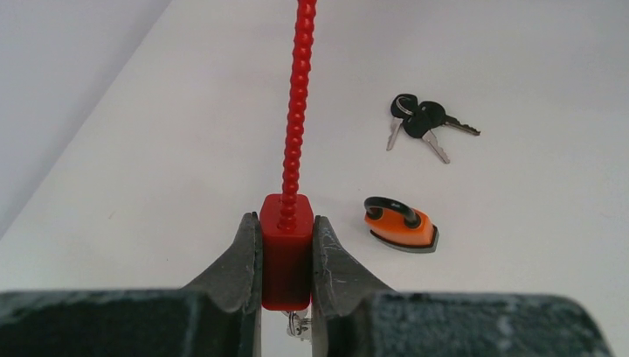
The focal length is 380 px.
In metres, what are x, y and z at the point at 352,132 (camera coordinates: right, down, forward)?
(0.034, -0.042, 0.344)

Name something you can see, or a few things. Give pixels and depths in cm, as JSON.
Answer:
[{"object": "lock", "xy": [285, 256], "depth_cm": 12.2}]

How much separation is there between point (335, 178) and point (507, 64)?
0.559 feet

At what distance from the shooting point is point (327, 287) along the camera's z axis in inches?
3.13

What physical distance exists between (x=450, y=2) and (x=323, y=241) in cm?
34.2

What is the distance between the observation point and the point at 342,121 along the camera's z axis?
0.354 m

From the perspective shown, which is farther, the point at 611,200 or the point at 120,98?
the point at 120,98

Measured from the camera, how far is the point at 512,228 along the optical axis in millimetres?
260

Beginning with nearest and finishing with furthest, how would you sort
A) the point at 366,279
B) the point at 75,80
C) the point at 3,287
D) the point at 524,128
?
the point at 366,279 → the point at 524,128 → the point at 3,287 → the point at 75,80

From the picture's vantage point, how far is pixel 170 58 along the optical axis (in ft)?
1.687

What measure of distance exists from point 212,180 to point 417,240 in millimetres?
220

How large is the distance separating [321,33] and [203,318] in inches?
16.43

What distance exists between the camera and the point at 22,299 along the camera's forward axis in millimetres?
33

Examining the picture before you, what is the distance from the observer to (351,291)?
0.250 feet

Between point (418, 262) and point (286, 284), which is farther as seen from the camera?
point (418, 262)

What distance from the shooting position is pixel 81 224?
17.15 inches

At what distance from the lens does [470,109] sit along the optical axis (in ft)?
1.016

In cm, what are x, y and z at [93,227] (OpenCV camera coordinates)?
(-25.9, 5.8, 42.5)
